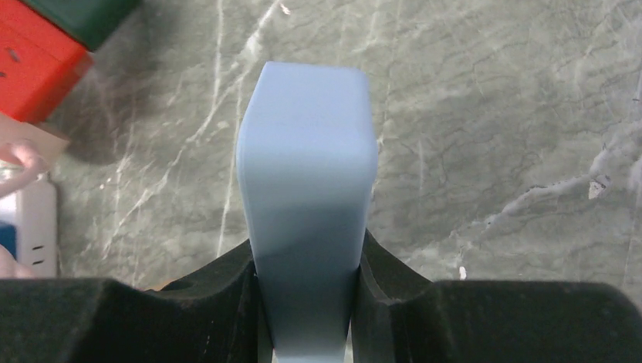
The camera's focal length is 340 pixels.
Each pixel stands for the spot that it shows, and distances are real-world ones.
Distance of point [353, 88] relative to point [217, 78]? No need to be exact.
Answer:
Roughly 0.18 m.
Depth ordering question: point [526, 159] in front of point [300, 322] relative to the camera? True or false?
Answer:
False.
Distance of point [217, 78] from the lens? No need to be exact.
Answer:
Roughly 0.23 m.
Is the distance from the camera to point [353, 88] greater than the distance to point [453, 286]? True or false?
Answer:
True.
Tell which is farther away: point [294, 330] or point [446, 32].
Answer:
Point [446, 32].
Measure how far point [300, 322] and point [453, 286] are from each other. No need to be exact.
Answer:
Roughly 0.08 m.
